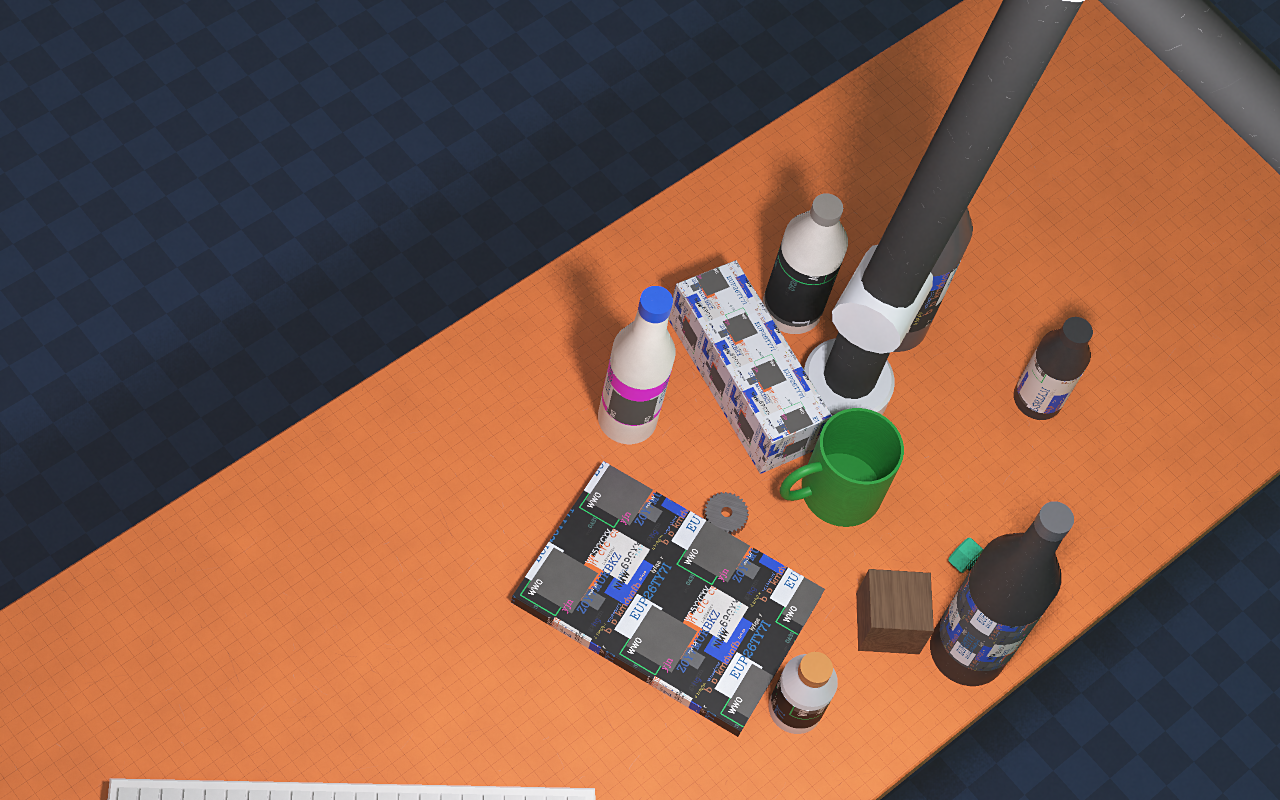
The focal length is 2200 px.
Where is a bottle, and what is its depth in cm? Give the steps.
Position in the image: (1001, 600)
Opposite edges: (973, 567), (1041, 616)
Apparent size = sqrt((1041 - 973)^2 + (616 - 567)^2) = 84 px
Real size ≈ 7.4 cm
Depth = focal length * real size / apparent size = 2200 * 7.4 / 84 = 193.8 cm
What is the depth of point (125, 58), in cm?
312.1
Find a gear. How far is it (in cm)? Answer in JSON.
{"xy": [726, 506], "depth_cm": 216.4}
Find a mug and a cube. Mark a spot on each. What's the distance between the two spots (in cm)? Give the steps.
Mug: at (854, 457), depth ≈ 221.5 cm
Cube: at (894, 611), depth ≈ 207.7 cm
Difference across the image ≈ 14.4 cm
Depth difference = 221.5 - 207.7 = 13.8 cm
Straight-line distance = sqrt(difference across the image^2 + depth difference^2) = sqrt(14.4^2 + 13.8^2) = 19.9 cm
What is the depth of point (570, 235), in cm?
307.0
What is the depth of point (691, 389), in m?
2.234
